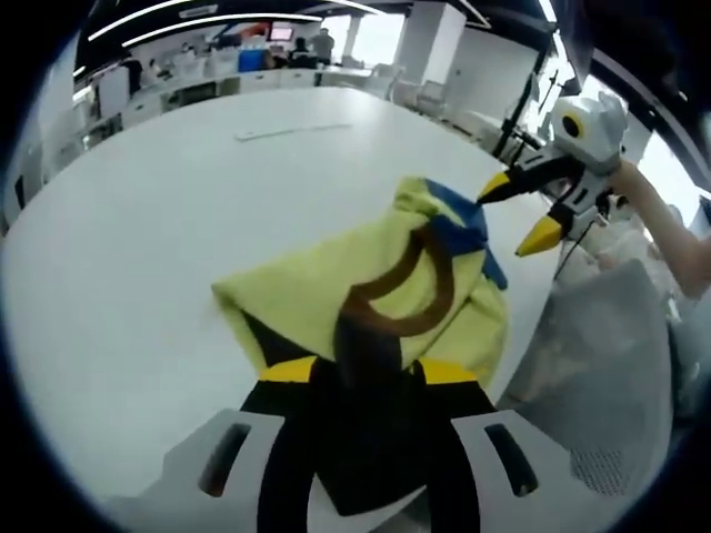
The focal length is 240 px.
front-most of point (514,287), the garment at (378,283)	The garment at (378,283)
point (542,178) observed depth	20 cm
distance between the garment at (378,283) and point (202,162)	37 cm
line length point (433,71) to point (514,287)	446 cm
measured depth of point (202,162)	31 cm
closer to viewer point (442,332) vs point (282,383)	Point (282,383)
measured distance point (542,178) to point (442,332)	20 cm
